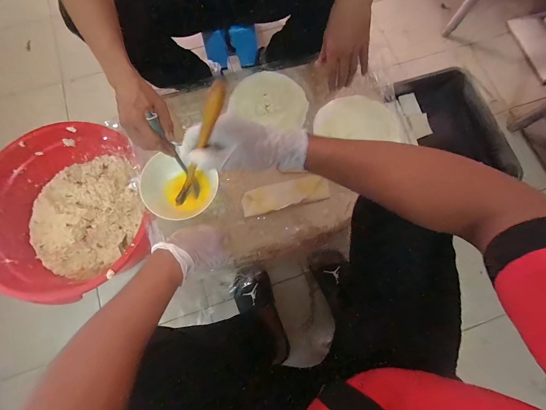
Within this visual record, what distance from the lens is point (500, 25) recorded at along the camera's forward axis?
0.97 m

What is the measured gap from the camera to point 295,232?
527 millimetres

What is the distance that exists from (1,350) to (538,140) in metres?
1.71

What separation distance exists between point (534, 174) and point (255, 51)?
3.441 ft

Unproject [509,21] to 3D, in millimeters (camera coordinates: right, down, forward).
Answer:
(917, -713, 962)

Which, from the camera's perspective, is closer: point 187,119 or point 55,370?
point 55,370

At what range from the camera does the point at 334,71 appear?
1.580 ft

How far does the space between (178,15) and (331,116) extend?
560mm

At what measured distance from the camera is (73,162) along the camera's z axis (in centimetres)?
74.2

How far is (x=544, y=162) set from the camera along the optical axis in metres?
0.81

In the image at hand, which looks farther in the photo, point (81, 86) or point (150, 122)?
point (81, 86)

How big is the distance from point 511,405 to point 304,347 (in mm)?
618

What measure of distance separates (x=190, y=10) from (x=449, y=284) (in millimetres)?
927

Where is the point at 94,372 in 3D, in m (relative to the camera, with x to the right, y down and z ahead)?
(-0.180, 0.169, 0.251)

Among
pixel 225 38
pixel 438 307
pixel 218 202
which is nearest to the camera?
pixel 438 307

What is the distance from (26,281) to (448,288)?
87.4cm

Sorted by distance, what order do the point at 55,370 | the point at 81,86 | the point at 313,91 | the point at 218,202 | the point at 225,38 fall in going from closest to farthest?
the point at 55,370
the point at 218,202
the point at 313,91
the point at 225,38
the point at 81,86

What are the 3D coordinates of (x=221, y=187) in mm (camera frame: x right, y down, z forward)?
(-112, -39, 541)

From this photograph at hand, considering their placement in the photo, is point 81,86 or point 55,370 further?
point 81,86

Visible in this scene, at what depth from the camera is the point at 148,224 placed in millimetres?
537

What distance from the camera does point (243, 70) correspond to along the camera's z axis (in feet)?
2.85

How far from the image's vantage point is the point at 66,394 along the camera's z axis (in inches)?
9.08

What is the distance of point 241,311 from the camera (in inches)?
27.30
